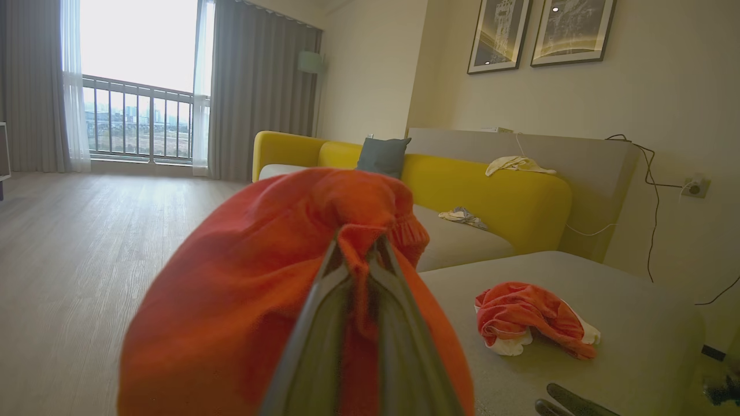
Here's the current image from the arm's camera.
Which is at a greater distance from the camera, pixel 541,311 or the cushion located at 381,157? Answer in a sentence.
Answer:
Between pixel 541,311 and the cushion located at 381,157, the object deeper in the scene is the cushion located at 381,157.
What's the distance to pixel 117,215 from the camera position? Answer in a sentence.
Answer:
From where the picture was taken, pixel 117,215 is about 5.7 ft away.
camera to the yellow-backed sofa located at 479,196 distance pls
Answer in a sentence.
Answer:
The scene depth at the yellow-backed sofa located at 479,196 is 4.7 ft.
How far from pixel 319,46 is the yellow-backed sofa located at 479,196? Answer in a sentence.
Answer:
Measured point to point, the yellow-backed sofa located at 479,196 and pixel 319,46 are 9.7 ft apart.
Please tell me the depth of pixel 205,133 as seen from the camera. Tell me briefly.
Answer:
The z-distance from the camera to pixel 205,133 is 10.7 ft.
